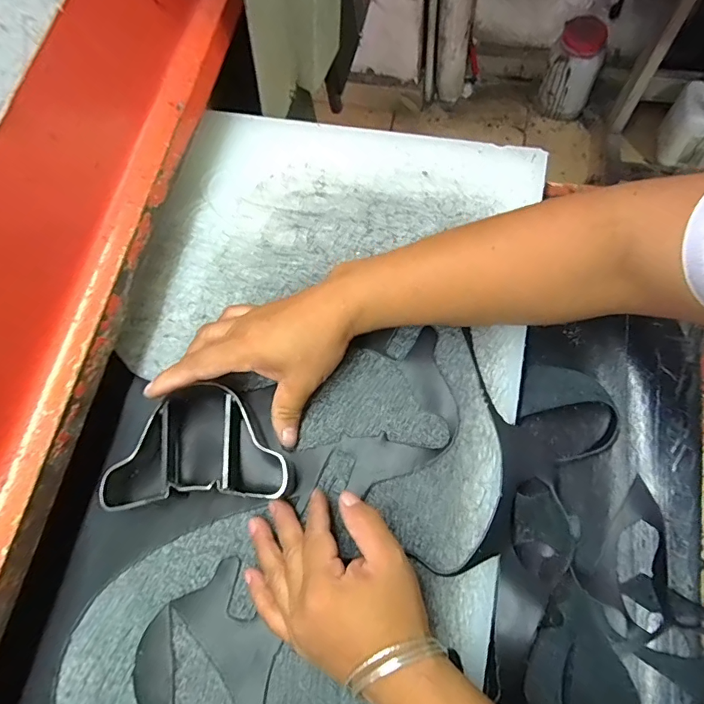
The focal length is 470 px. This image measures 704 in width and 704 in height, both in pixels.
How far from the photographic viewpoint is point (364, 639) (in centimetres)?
27.3

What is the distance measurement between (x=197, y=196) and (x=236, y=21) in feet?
0.513

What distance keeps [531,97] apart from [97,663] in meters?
2.083

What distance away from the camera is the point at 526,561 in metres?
0.359

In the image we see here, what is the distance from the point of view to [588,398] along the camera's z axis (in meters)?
0.366

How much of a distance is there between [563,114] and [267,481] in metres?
1.880

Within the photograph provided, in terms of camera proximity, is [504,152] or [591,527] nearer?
[591,527]

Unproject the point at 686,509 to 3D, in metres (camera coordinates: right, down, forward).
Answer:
(0.254, 0.120, 0.333)

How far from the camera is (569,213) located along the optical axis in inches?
11.77

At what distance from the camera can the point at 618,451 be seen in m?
0.373

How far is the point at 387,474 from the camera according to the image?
0.360 meters

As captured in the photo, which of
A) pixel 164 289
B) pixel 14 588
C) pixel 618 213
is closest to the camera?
pixel 618 213

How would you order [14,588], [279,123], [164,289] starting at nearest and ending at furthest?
1. [14,588]
2. [164,289]
3. [279,123]

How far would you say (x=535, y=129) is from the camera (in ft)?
5.711

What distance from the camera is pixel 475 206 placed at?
0.433m

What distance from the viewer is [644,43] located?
1.497m

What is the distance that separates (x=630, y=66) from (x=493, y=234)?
1.820 metres

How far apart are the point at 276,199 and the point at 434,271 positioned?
0.207m

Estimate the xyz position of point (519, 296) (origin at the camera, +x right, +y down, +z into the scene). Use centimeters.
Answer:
(12.0, -3.9, 32.7)

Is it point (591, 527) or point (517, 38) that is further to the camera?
point (517, 38)

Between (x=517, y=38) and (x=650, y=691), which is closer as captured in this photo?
(x=650, y=691)

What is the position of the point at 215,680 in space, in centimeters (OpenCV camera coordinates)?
(-9.4, 23.0, 33.0)

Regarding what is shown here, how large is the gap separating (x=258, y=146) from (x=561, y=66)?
5.037ft
